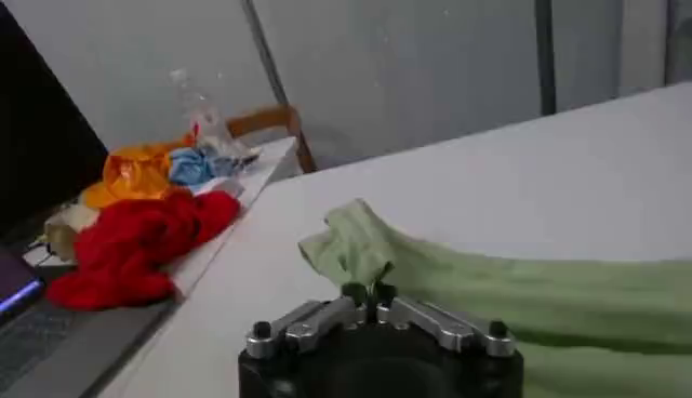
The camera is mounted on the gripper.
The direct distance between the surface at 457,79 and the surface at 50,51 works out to 2.1 m.
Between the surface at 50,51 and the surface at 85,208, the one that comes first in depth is the surface at 85,208.
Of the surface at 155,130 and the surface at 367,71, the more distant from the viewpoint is the surface at 155,130.
